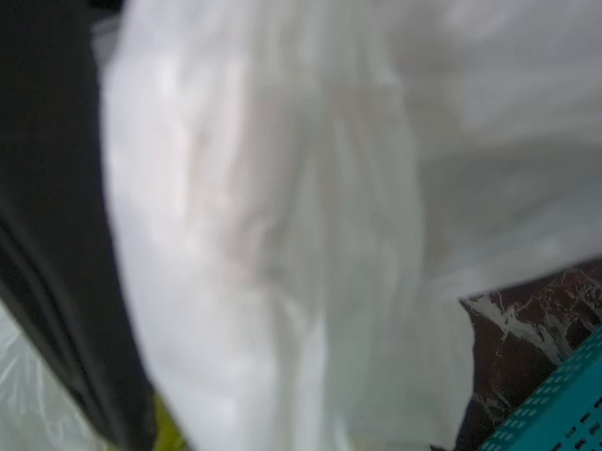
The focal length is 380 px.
Give me the range from the camera to the surface at x=593, y=391. In mm, please.

198 millimetres.

Need depth of the surface at x=573, y=399 from the camera. In mm, please.

197 millimetres.

The surface at x=573, y=399 and the surface at x=524, y=359: distance in mm?

110 millimetres.

What is the distance between the camera and the surface at x=303, y=403 in mm?

65 millimetres.

